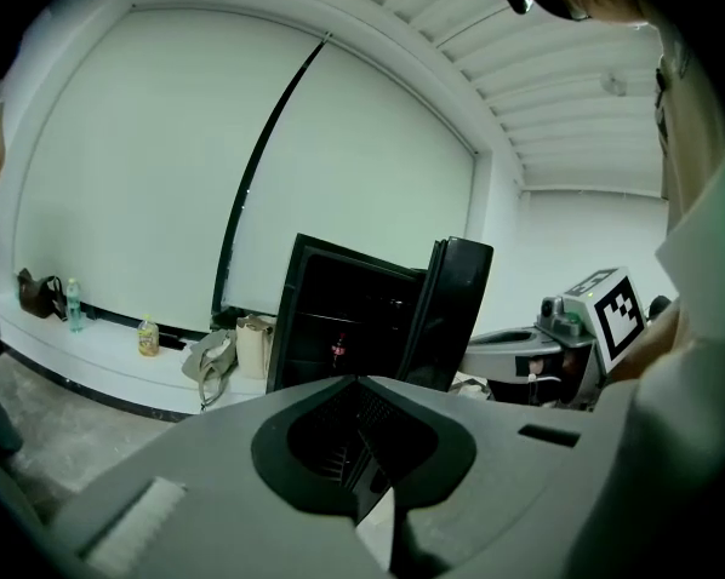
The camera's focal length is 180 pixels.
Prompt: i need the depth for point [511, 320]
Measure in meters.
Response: Approx. 1.835 meters.

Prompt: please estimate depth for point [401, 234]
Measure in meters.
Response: Approx. 1.224 meters.

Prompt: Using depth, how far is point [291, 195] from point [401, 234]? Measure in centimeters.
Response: Approx. 74.7 centimeters.

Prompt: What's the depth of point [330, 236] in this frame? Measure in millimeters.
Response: Approx. 1010 millimeters.

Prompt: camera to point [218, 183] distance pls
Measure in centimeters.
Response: Approx. 65.1 centimeters.

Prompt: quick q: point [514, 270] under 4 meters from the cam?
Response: Yep.

